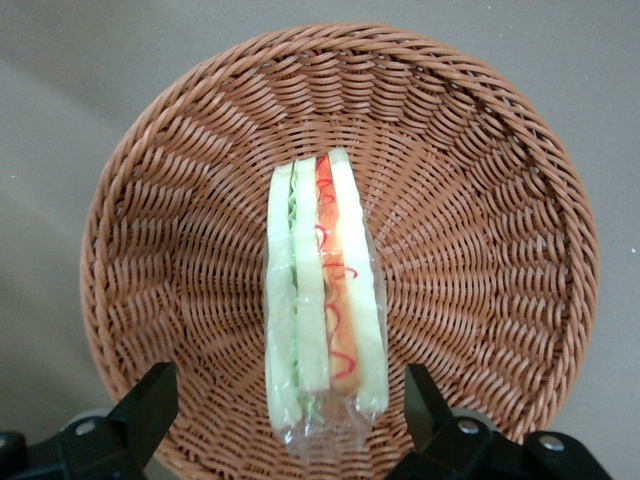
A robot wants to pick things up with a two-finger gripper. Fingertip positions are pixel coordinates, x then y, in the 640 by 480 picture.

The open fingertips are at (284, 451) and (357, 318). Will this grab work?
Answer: No

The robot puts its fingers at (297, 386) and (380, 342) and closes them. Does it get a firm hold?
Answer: No

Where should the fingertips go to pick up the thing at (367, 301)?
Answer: [[251, 328], [405, 326]]

